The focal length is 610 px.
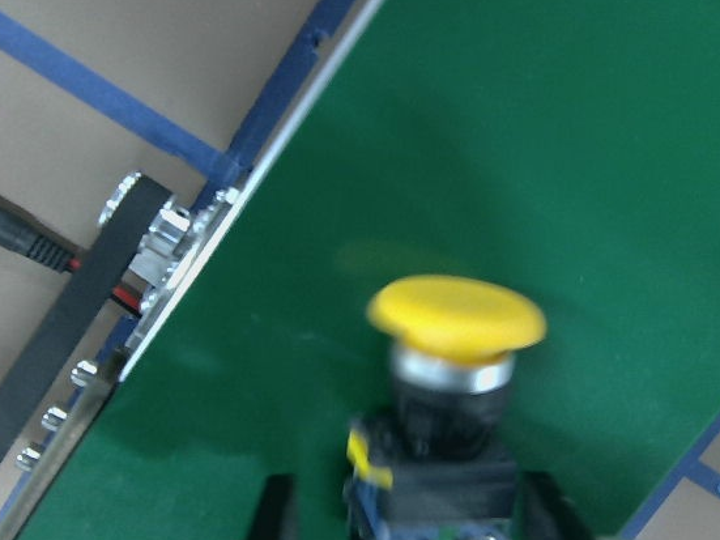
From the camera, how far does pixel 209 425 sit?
6.10 inches

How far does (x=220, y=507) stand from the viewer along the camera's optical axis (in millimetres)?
161

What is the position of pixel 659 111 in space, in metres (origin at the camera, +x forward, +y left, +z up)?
(0.154, -0.075, 0.040)

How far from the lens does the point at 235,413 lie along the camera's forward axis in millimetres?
155

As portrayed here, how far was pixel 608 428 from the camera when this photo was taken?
0.570 feet

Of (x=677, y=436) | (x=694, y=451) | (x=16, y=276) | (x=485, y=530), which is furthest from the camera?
(x=694, y=451)

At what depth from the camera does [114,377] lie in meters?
0.151

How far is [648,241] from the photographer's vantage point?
6.38 inches

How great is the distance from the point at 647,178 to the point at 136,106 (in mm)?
157

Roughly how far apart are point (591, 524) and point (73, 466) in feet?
0.483

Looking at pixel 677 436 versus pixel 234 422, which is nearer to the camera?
pixel 234 422

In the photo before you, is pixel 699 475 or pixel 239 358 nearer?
pixel 239 358

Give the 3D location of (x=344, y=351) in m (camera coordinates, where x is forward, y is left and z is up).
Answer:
(0.156, 0.004, -0.021)

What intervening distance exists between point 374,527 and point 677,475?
0.194 m

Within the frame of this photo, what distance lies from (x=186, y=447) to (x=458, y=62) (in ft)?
0.384

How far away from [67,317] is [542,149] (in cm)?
13.2

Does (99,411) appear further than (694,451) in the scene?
No

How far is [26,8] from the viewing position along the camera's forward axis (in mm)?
189

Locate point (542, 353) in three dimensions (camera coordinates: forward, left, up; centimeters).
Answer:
(16.5, -5.0, -2.3)

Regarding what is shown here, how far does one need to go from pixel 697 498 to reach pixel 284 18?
277 millimetres

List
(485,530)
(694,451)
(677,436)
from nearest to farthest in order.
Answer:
(485,530)
(677,436)
(694,451)

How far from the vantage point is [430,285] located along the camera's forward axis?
154mm

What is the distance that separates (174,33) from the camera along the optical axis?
0.198 m
